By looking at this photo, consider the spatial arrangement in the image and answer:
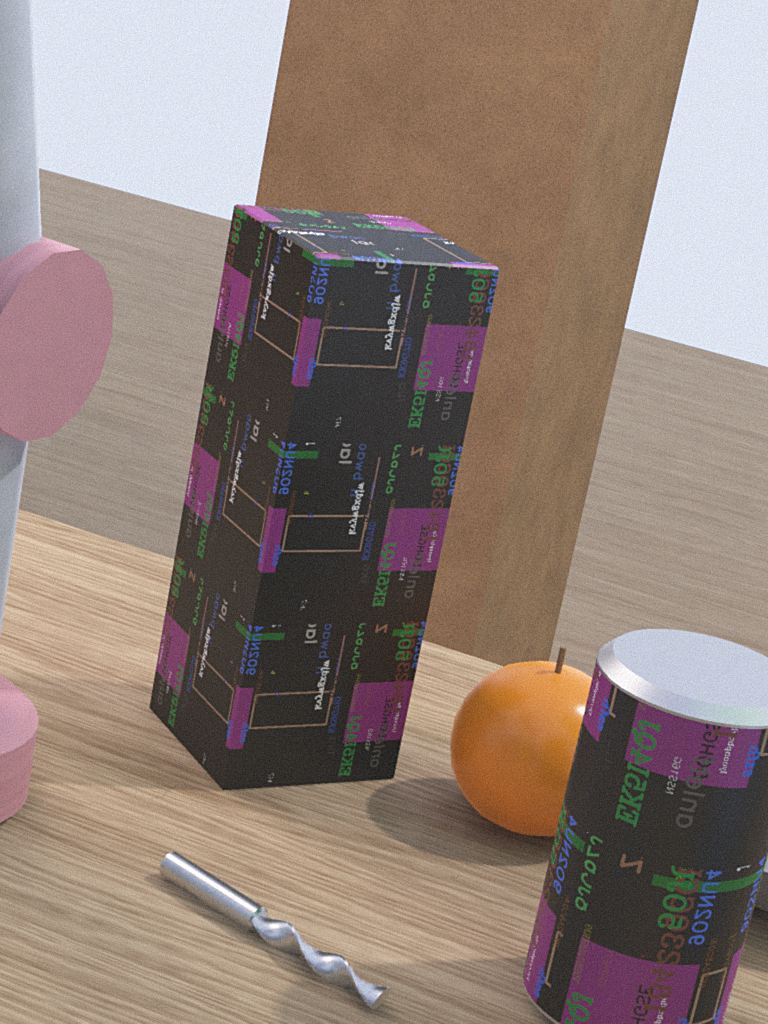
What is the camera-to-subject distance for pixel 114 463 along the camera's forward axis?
3828 millimetres

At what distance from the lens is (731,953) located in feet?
2.35

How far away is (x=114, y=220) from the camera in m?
5.55

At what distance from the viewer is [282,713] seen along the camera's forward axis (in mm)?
841

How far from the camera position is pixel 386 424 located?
2.677 ft

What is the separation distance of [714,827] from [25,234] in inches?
11.01

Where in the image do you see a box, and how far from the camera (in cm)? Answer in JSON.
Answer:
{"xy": [318, 493], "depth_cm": 81.3}

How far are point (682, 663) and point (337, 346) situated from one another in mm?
173

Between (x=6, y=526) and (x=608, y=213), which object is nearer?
(x=6, y=526)

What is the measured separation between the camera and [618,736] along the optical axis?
0.69 metres

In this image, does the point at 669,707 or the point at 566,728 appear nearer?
the point at 669,707

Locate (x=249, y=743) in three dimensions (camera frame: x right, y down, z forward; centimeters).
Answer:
(-4.9, 8.5, 83.9)

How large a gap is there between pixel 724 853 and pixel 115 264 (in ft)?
14.91

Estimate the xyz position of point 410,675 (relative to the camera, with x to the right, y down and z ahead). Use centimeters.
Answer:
(1.0, 6.1, 86.3)

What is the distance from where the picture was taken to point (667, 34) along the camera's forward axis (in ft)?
7.73

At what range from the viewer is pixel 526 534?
2409 mm

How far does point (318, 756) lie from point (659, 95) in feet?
5.45

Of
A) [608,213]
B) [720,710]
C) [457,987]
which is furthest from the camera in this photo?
[608,213]
